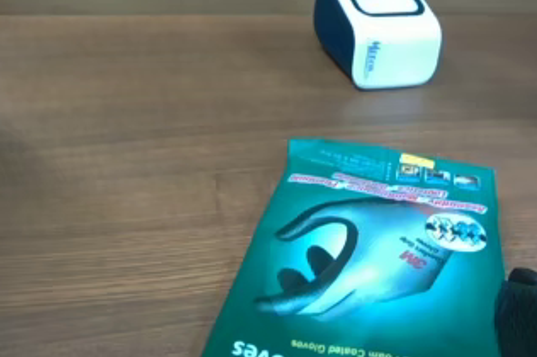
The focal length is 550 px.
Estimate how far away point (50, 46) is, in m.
0.525
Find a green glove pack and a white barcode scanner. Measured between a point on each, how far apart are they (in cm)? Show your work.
Green glove pack: at (354, 332), depth ≈ 25.6 cm
White barcode scanner: at (376, 22), depth ≈ 47.9 cm
Difference across the image ≈ 19.3 cm
Depth difference = 47.9 - 25.6 = 22.3 cm
Straight-line distance = √(difference across the image² + depth difference²) = √(19.3² + 22.3²) = 29.5 cm
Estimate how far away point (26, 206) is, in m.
0.343
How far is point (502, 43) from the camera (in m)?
0.616
